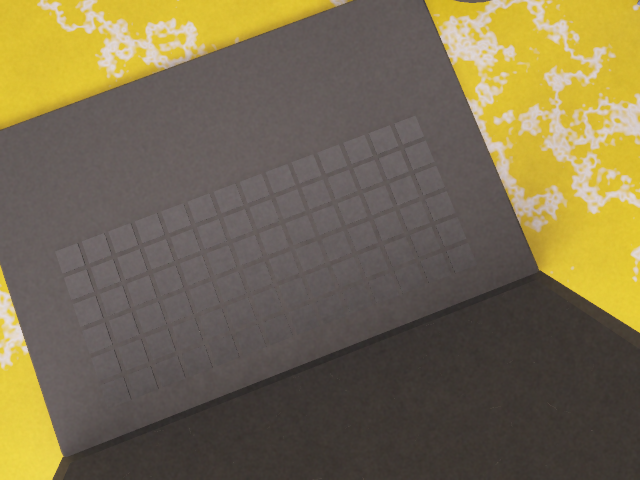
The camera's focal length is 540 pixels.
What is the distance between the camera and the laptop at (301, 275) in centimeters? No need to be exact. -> 36
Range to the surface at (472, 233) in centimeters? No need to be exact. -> 37
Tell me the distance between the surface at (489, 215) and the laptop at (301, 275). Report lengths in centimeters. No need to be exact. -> 13
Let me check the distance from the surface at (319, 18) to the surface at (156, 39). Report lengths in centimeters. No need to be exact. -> 12
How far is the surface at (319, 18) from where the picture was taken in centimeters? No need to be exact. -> 38
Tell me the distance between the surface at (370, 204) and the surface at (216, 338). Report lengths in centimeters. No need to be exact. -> 14
